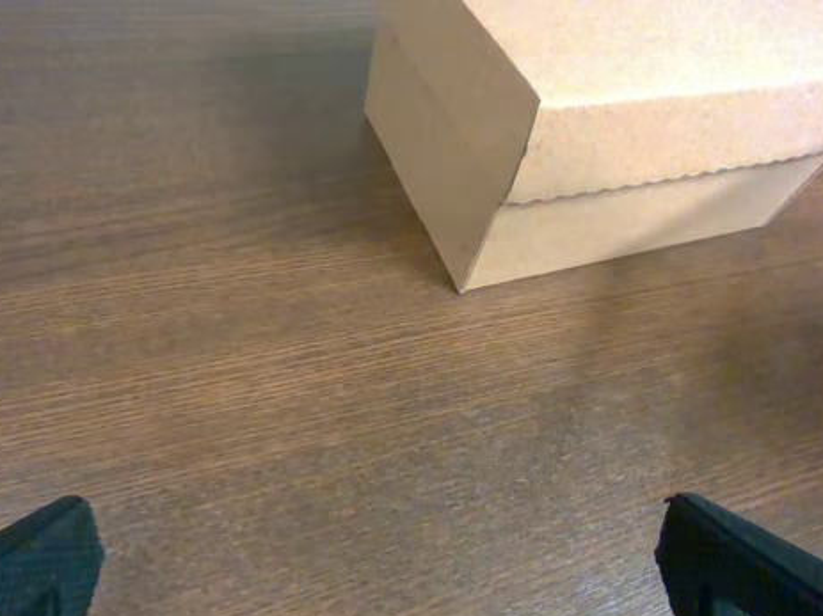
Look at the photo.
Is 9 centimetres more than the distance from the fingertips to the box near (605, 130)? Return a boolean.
False
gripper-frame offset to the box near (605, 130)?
Right: 7.4 centimetres, up: 4.5 centimetres, forward: 13.1 centimetres
